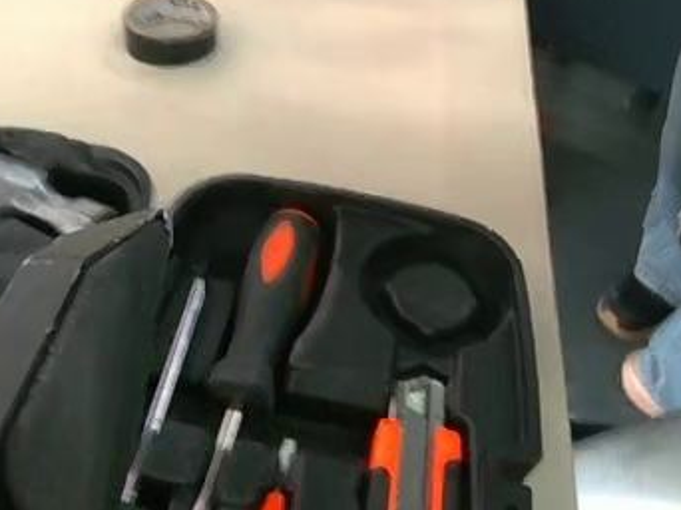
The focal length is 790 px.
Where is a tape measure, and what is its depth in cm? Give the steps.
Location: (172, 26)
Edge pixels: (126, 28), (216, 28)
Size in pixels = 216 - 126 = 90 px
Actual size: about 4.7 cm
Distance from the camera = focal length * actual size / size in pixels = 790 * 4.7 / 90 = 41.3 cm
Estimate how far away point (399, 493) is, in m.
0.238
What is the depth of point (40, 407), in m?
0.065
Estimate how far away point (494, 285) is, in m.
0.305
